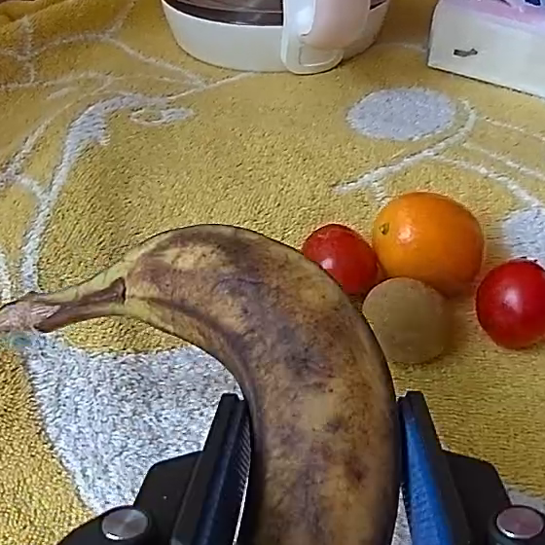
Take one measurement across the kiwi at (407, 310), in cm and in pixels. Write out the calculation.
Actual size: about 2.9 cm
Edges: (391, 279), (433, 360)
Size in the image = sqrt((433 - 391)^2 + (360 - 279)^2) = 91 px
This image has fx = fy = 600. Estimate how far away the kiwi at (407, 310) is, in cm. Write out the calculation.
Depth = focal length * actual size / size in the image = 600 * 2.9 / 91 = 19.1 cm
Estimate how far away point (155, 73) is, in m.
0.327
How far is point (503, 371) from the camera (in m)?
0.192
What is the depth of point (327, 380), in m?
0.108
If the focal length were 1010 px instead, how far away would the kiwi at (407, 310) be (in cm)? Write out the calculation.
Depth = focal length * actual size / size in the image = 1010 * 2.9 / 91 = 32.2 cm
